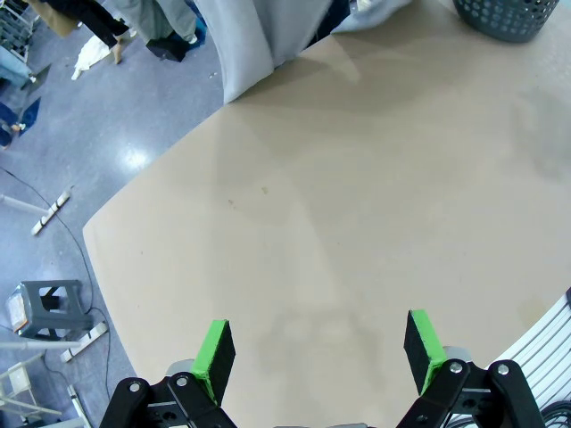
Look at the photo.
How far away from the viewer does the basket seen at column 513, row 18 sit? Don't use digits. three hundred sixty millimetres
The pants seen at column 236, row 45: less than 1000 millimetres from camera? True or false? true
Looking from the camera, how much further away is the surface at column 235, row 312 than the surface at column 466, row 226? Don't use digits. sixty millimetres
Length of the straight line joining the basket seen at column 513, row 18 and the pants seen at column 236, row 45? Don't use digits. four hundred sixty millimetres
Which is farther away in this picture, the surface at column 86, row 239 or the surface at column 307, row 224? the surface at column 86, row 239
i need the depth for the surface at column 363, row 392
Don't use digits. three hundred eighty-six millimetres
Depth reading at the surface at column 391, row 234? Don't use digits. four hundred twenty-five millimetres
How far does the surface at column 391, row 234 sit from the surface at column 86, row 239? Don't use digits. five hundred seventy millimetres
